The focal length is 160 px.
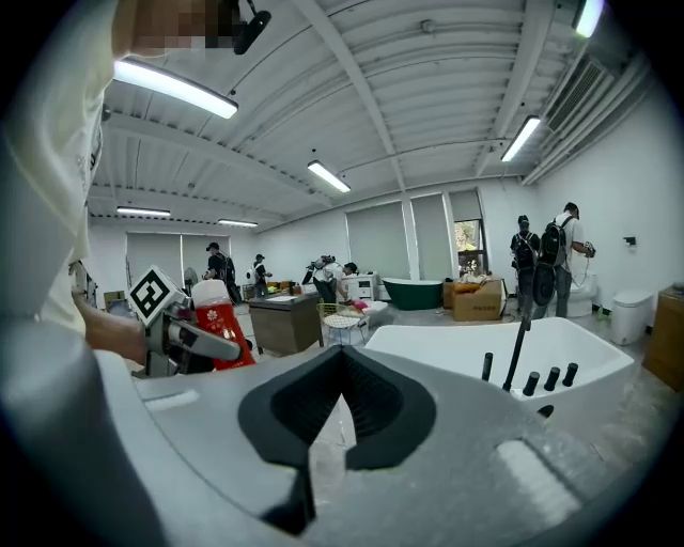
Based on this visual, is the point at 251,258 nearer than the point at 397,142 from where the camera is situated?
No

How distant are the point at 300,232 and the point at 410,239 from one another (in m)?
3.063

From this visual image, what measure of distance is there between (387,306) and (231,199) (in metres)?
3.906

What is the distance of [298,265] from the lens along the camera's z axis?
188.04 inches

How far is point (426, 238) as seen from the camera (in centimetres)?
333.0

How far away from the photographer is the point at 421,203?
329.9cm

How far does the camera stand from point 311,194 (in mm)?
3166

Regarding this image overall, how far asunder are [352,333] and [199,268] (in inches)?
191.68

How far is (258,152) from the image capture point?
181.3 cm

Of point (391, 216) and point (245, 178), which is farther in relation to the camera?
point (391, 216)

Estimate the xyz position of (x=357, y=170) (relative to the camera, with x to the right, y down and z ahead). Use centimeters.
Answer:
(25.7, -183.5, 267.5)

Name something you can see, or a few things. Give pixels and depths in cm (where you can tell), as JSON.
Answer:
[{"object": "bottle", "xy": [221, 322]}, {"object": "bathtub", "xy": [459, 345], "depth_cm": 82.1}]

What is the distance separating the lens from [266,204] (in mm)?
3692

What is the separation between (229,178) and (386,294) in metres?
3.985

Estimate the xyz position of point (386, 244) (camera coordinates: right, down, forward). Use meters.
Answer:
(1.019, -0.635, 3.745)

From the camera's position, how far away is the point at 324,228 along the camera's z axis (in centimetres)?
434.0

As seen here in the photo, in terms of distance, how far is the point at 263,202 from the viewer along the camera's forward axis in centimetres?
354.3
